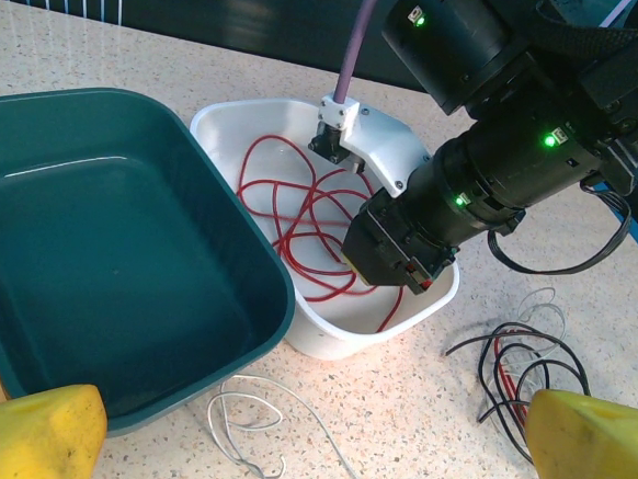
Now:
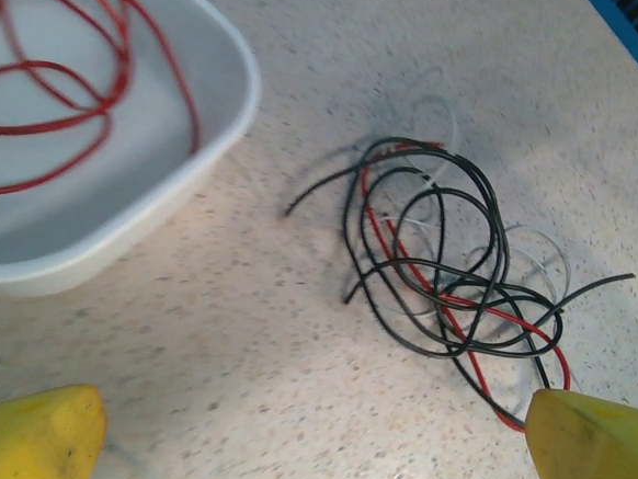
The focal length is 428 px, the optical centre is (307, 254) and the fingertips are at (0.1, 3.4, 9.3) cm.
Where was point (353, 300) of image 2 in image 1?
[483, 422]
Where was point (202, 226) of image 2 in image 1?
[397, 347]
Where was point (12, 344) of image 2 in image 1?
[297, 382]
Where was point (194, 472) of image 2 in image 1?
out of view
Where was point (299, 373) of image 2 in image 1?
[448, 458]
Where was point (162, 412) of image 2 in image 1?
[368, 452]
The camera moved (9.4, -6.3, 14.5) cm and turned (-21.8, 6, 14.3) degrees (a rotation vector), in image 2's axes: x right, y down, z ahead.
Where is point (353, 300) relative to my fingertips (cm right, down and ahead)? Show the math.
Same point in image 1: (483, 422)
Lens distortion: small
Corrected for the turn = (483, 422) rotated by (21.8, -6, -14.3) degrees = (438, 212)
Shift in y = 212 - 300 = -88 px
Pixels from centre = 212 - 254 = -42 px
Depth = (focal length * move down - pixels from centre * move ahead) / shift = (428 * (-6.3) - (-42) * 14.5) / (-88) = (-2696.4 - (-609)) / (-88) = -2087.4 / (-88) = 23.7 cm
Right of the camera = (x - centre x) * depth / focal length = (353 - 307) * 23.7 / 428 = 2.5 cm
Down from the camera = (y - centre y) * depth / focal length = (300 - 254) * 23.7 / 428 = 2.5 cm
Offset = (right, down, depth) - fingertips = (2.5, 2.5, 23.7) - (0.1, 3.4, 9.3) = (2.4, -0.9, 14.4) cm
If I closed now, would that point be between the fingertips? no
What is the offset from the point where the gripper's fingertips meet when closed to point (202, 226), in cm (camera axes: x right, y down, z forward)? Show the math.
Same point in image 1: (397, 347)
Lens distortion: small
Corrected for the turn = (397, 347) rotated by (21.8, -6, -14.3) degrees = (350, 164)
Shift in x = 350 - 202 = 148 px
Pixels from centre = 350 - 307 = 43 px
Depth = (focal length * move right - pixels from centre * move ahead) / shift = (428 * 9.4 - 43 * 14.5) / 148 = (4023.2 - 623.5) / 148 = 3399.7 / 148 = 23.0 cm
Right of the camera = (x - centre x) * depth / focal length = (202 - 307) * 23.0 / 428 = -5.6 cm
Down from the camera = (y - centre y) * depth / focal length = (226 - 254) * 23.0 / 428 = -1.5 cm
Offset = (right, down, depth) - fingertips = (-5.6, -1.5, 23.0) - (0.1, 3.4, 9.3) = (-5.7, -4.9, 13.7) cm
If I closed now, would that point be between the fingertips? no
